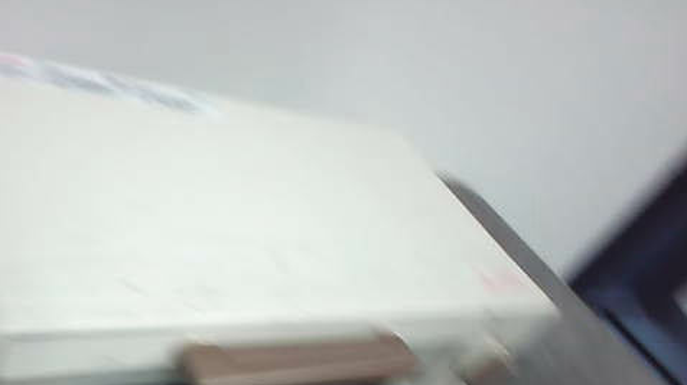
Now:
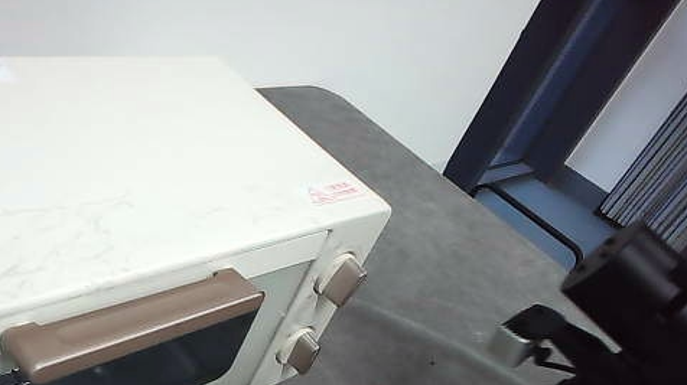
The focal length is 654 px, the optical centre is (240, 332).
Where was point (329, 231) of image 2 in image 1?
[492, 319]
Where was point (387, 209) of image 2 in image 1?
[553, 311]
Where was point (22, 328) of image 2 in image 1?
[202, 346]
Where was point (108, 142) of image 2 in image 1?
[295, 188]
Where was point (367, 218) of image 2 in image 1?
[533, 315]
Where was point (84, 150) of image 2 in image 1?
[273, 192]
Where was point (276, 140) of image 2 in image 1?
[447, 219]
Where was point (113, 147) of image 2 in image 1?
[299, 194]
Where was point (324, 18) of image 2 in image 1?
[482, 113]
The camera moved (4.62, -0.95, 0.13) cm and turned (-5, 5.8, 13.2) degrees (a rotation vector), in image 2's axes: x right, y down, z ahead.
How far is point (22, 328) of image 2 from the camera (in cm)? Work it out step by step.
Same point in image 1: (202, 346)
Lens distortion: small
Corrected for the turn = (202, 346) rotated by (5, -5.8, -13.2) degrees = (133, 305)
Parallax in x = 133 − 22 = 111 px
Pixels from centre = 133 − 240 = -107 px
Depth = (focal length × move right − pixels from centre × move ahead) / parallax = (654 × 4.62 − (-107) × 0.13) / 111 = (3021.48 − (-13.91)) / 111 = 3035.39 / 111 = 27.3 cm
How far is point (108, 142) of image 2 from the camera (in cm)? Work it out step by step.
Same point in image 1: (295, 188)
Lens distortion: small
Corrected for the turn = (295, 188) rotated by (5, -5.8, -13.2) degrees = (188, 126)
Parallax in x = 188 − 108 = 80 px
Pixels from centre = 188 − 240 = -52 px
Depth = (focal length × move right − pixels from centre × move ahead) / parallax = (654 × 4.62 − (-52) × 0.13) / 80 = (3021.48 − (-6.76)) / 80 = 3028.24 / 80 = 37.9 cm
